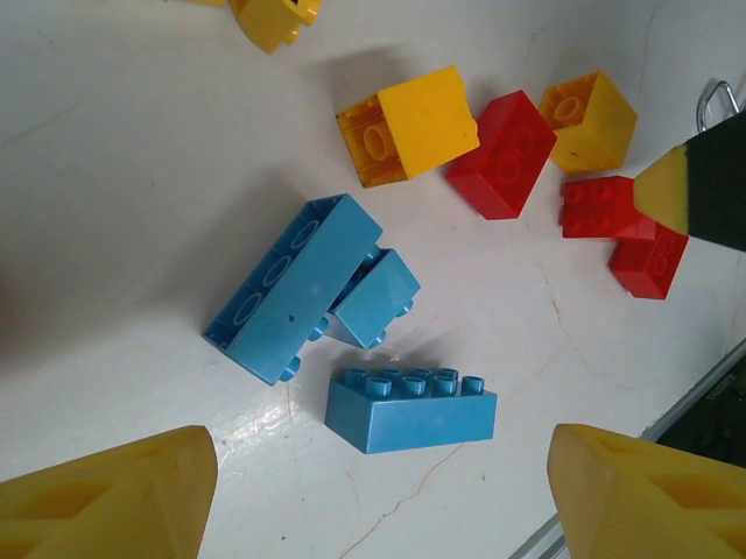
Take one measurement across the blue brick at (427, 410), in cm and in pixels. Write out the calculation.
Real size ≈ 7.0 cm
Edges: (325, 412), (495, 409)
Size in pixels = √((495 − 325)² + (412 − 409)²) = 170 px
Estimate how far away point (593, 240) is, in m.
0.27
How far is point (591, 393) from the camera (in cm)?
28.1
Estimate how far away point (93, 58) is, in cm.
13.6
